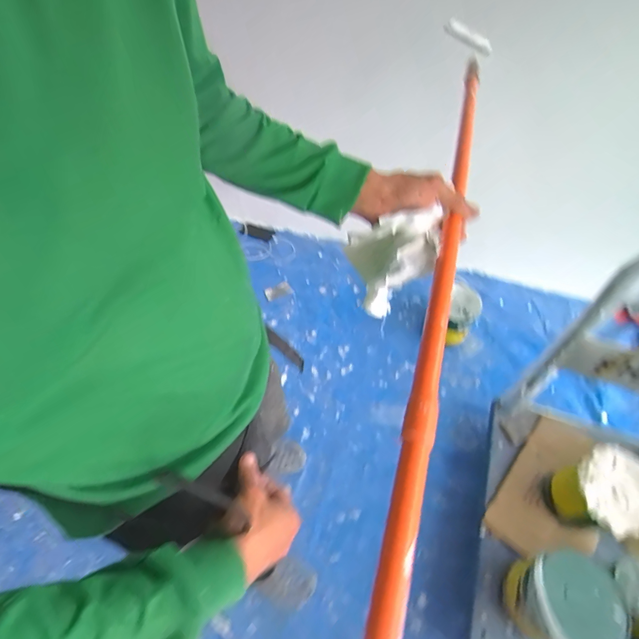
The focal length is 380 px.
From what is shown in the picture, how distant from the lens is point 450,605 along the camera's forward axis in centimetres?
113.8

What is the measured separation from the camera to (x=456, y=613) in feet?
3.695

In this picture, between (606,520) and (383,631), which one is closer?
(383,631)

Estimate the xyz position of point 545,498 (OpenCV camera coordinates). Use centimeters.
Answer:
(63.4, 50.1, 107.5)

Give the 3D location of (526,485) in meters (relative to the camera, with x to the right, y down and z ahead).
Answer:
(0.606, 0.486, 1.127)

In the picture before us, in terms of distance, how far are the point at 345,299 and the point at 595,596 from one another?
1190mm

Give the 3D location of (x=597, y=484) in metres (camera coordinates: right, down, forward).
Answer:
(0.639, 0.379, 0.882)

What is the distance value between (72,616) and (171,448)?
0.130 m

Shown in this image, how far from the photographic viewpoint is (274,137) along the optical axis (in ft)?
1.352

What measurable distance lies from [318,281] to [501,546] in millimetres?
1163

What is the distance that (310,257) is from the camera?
5.937ft

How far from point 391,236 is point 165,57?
0.883ft

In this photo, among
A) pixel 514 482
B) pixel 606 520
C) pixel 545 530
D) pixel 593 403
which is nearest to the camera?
pixel 606 520

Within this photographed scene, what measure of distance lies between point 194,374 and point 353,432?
1079 mm

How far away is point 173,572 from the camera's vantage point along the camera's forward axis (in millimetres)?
291

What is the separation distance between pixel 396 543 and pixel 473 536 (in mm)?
1087

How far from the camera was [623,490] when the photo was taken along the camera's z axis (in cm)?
85.5

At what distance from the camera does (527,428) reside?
121.2 centimetres

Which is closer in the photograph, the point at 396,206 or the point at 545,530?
the point at 396,206

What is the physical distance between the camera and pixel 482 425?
130.8 cm

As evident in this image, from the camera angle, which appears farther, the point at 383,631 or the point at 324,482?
the point at 324,482

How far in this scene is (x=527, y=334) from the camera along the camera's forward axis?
4.937ft

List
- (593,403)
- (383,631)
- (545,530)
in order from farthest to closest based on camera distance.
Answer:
(593,403) → (545,530) → (383,631)
